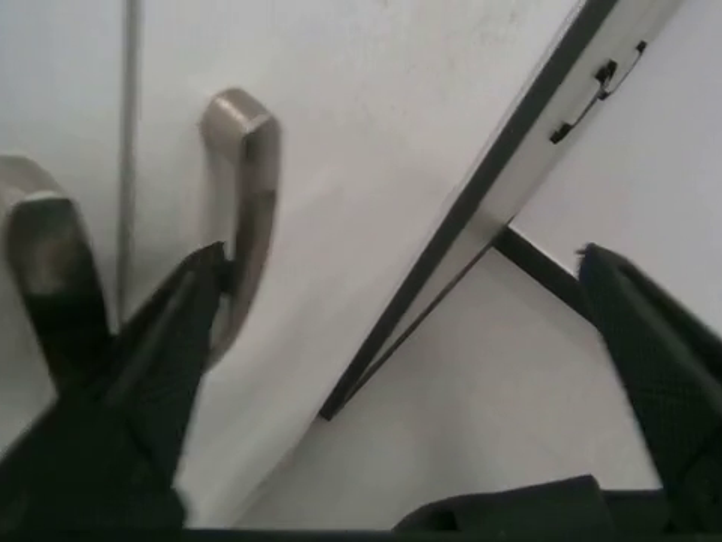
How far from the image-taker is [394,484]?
807 millimetres

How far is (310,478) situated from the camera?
778 mm

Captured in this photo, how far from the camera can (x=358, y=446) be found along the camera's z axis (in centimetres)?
83.3

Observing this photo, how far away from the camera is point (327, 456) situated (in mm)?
807

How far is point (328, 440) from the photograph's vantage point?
822 mm

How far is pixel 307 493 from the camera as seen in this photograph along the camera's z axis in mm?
745
